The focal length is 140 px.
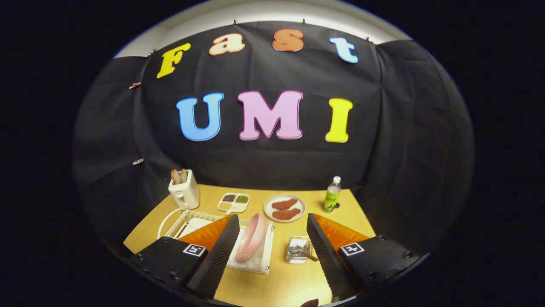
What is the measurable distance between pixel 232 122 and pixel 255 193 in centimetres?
46.7

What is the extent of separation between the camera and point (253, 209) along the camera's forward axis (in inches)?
24.32

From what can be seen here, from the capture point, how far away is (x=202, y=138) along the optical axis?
739 mm

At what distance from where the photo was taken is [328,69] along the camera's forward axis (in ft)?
1.973

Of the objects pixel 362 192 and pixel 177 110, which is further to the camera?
pixel 362 192

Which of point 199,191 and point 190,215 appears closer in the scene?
point 190,215

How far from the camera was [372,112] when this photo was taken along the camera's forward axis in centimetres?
69.1

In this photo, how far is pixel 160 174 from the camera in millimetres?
809

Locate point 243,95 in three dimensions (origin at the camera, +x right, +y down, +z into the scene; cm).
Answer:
(-17.6, -38.6, 65.7)

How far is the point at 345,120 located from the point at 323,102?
0.179 metres

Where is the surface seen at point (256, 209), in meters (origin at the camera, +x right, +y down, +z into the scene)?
(-0.092, 0.273, 0.612)

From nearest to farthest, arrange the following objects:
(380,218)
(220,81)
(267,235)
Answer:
(267,235), (220,81), (380,218)

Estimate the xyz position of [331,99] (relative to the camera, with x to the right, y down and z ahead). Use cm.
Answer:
(30.9, -38.3, 66.9)

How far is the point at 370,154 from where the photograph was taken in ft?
2.645

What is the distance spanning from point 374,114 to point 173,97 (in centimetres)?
128.9

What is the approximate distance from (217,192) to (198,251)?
2.511 feet

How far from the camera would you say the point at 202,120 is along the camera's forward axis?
696 mm

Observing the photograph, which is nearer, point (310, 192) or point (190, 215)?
point (190, 215)

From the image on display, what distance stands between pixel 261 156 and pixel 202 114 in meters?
0.456

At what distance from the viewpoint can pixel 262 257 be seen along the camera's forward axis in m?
0.340

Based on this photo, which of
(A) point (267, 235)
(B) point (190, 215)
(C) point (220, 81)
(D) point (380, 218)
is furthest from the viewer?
(D) point (380, 218)

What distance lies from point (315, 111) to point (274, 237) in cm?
71.3

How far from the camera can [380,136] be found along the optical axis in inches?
28.51
